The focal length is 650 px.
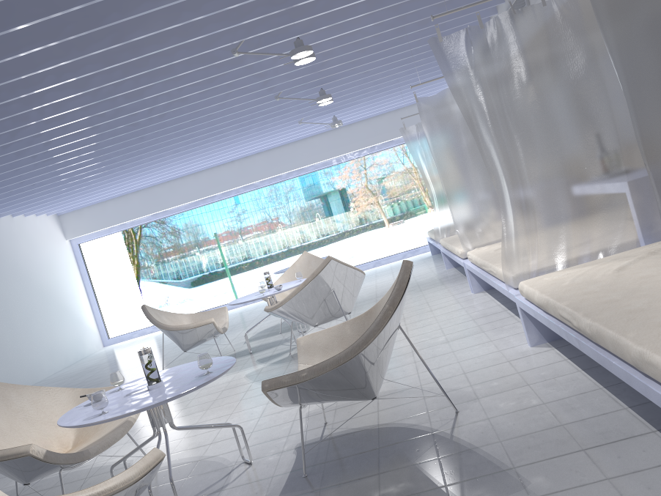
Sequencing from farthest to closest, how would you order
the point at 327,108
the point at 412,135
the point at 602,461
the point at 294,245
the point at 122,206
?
the point at 294,245, the point at 122,206, the point at 327,108, the point at 412,135, the point at 602,461

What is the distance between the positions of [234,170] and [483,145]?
25.6 feet

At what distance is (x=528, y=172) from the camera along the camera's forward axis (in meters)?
3.74

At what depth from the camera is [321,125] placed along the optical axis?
1023 cm

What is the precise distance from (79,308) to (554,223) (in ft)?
30.7

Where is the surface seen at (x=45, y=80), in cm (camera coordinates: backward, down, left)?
(-443, -114, 194)

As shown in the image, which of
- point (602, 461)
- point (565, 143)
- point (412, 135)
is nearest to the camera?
point (602, 461)

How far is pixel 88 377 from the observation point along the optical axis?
8.18m

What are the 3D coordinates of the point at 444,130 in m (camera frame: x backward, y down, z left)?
(-5.89, -1.06, -1.03)

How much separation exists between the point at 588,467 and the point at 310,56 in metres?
3.60

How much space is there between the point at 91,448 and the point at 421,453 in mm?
1627

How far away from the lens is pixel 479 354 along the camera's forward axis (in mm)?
3895

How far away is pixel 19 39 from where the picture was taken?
3713 mm

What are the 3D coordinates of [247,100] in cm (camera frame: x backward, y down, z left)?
(-679, -154, 87)

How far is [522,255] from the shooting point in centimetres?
374

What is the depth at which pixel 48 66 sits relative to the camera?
13.3 feet

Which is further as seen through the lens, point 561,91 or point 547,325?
point 561,91

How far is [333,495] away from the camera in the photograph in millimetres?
2550

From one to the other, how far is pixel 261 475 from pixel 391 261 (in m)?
8.31

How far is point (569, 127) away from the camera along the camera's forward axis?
3.69 m

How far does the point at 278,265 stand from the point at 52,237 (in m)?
4.19

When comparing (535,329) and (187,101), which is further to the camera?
(187,101)

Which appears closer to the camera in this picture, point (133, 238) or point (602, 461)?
point (602, 461)
